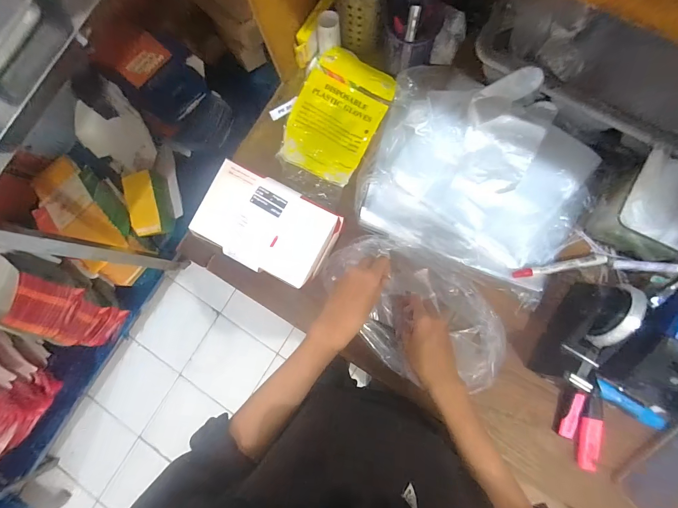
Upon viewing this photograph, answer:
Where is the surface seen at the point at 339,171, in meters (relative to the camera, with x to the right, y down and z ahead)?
(0.001, -0.141, 0.555)

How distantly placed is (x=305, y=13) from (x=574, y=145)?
48.1 cm

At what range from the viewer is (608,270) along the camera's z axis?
513mm

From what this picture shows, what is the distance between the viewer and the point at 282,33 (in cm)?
51.4

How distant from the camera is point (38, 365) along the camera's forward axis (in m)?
1.207

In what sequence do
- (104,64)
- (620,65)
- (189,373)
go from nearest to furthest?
(620,65) → (104,64) → (189,373)

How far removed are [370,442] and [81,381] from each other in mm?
1359

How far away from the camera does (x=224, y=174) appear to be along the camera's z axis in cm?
44.0

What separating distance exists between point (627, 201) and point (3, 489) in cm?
202.8

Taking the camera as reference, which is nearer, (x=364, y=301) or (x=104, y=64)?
(x=364, y=301)

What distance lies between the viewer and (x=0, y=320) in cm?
100.6

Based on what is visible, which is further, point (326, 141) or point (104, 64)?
point (104, 64)

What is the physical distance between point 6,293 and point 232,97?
3.665ft

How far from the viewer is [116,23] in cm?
110.3

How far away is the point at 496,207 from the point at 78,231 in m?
1.400

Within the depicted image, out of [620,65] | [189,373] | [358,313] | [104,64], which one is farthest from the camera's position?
[189,373]

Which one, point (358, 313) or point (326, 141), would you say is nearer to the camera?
point (358, 313)

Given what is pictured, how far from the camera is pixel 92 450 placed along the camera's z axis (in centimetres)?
142.3

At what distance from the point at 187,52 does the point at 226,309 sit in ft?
3.266

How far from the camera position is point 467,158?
1.762ft

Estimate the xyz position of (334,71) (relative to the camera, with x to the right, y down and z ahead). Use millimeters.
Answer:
(-7, -319, 565)

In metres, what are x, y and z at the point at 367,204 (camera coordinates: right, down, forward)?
(0.048, -0.084, 0.547)

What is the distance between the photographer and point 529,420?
1.657 feet
